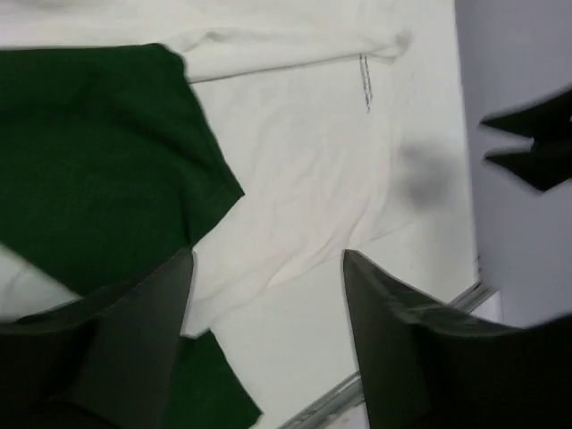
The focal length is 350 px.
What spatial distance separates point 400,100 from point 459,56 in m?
0.241

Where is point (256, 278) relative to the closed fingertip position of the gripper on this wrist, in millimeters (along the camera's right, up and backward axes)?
(-20, -49, -231)

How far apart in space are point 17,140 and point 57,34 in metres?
0.087

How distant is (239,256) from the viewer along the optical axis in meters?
0.367

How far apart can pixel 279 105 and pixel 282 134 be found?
0.033 m

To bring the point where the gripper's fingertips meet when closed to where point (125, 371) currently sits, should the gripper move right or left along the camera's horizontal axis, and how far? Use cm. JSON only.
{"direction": "left", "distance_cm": 3.3}

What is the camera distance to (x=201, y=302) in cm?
34.0

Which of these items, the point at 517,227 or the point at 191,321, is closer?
the point at 191,321

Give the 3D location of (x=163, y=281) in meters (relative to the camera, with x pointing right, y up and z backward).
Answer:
(-0.037, -0.020, -0.112)

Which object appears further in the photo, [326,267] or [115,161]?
[326,267]

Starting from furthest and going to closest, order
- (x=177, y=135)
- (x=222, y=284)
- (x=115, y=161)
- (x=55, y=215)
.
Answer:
(x=222, y=284) → (x=177, y=135) → (x=115, y=161) → (x=55, y=215)

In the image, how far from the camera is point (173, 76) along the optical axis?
1.014 feet

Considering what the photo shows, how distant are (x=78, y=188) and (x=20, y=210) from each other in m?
0.040

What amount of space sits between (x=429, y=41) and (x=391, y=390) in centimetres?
65.3

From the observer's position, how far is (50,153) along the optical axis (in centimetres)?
25.6

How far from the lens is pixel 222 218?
1.157 ft

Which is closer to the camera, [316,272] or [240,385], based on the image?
[240,385]

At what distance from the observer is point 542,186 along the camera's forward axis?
1.313 ft

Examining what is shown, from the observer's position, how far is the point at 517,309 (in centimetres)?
74.6

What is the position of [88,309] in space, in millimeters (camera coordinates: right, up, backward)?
(-45, -22, -83)

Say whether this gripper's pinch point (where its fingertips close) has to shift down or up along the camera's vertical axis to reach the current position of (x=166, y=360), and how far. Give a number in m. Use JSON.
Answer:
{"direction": "down", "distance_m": 0.031}

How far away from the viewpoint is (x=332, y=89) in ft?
1.468

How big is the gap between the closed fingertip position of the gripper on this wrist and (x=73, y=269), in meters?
0.195

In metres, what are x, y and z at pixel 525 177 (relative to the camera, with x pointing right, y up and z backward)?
(0.284, 0.047, -0.400)

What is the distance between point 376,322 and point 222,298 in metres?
0.277

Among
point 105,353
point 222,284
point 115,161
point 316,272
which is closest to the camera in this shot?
point 105,353

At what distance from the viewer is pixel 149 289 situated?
0.101 m
